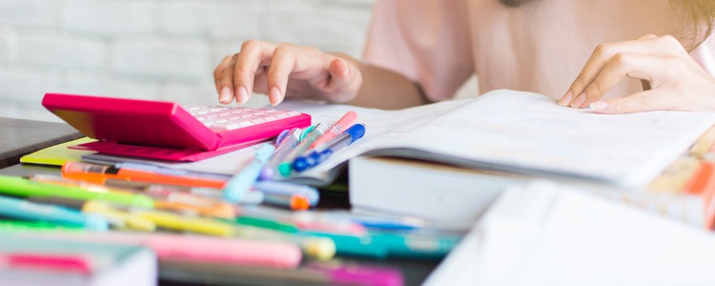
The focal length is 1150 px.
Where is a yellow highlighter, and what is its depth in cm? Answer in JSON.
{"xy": [187, 223], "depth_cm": 63.2}
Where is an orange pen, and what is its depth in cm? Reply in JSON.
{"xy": [131, 175], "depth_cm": 75.0}
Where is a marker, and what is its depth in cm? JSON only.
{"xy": [197, 247], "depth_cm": 59.6}
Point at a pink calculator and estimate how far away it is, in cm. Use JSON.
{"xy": [168, 126], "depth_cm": 74.8}
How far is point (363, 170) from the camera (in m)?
0.699
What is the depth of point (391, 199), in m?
0.689
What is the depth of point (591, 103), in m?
0.852
